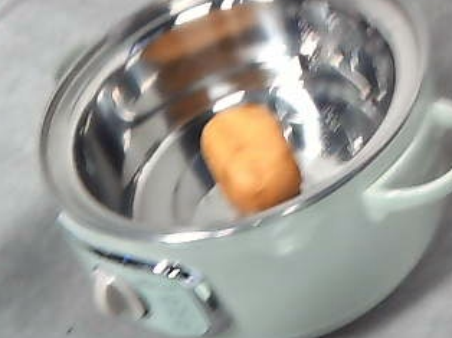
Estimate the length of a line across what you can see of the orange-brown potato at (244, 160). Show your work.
Physical size ≈ 5.1 cm
Edge pixels: (213, 175), (285, 141)
Apparent size = √((285 - 213)² + (175 - 141)²) = 80 px
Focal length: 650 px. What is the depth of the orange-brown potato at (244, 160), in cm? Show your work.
Depth = focal length · physical size / apparent size = 650 · 5.1 / 80 = 41.4 cm
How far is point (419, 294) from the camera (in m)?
0.418
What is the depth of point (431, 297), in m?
0.415
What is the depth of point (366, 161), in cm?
32.0
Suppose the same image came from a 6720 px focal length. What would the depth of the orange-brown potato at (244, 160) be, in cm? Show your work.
Depth = focal length · physical size / apparent size = 6720 · 5.1 / 80 = 428.4 cm
